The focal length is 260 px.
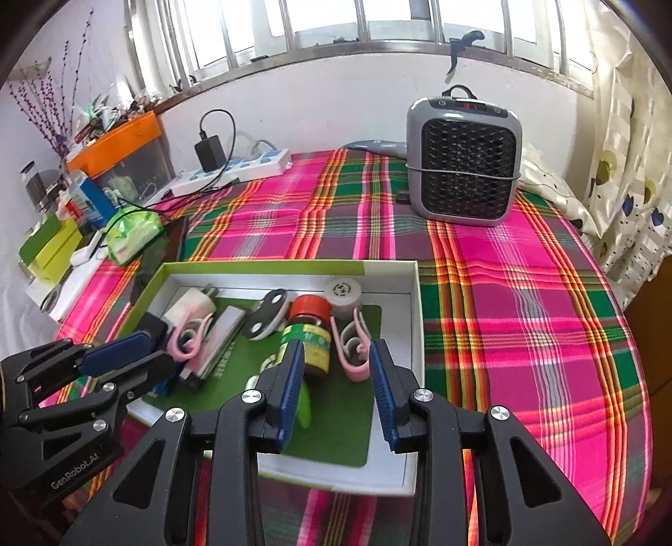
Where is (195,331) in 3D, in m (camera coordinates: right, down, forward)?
(-0.111, 0.040, 0.184)

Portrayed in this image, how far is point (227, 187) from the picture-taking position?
0.413 m

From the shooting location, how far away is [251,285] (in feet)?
0.711

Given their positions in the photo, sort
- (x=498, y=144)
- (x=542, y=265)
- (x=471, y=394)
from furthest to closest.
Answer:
(x=542, y=265)
(x=498, y=144)
(x=471, y=394)

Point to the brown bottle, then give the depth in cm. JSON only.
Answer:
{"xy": [313, 336], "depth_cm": 15.0}

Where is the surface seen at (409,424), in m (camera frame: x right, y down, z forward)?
(0.024, 0.045, 0.070)

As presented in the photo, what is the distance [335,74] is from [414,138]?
0.305 meters

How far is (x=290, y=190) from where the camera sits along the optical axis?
14.07 inches

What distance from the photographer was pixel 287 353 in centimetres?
10.6

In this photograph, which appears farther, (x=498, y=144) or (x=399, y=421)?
(x=498, y=144)

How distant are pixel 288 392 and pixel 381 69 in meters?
0.500

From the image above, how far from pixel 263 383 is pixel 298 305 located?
8.5 centimetres

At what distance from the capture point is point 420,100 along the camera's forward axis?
0.614ft

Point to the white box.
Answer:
(414, 319)

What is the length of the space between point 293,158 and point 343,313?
1.302 ft

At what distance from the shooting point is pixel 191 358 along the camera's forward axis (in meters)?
0.164

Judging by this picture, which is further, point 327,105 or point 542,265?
point 327,105

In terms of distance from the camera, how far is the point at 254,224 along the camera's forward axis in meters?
0.304

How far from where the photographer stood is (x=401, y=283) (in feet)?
0.616
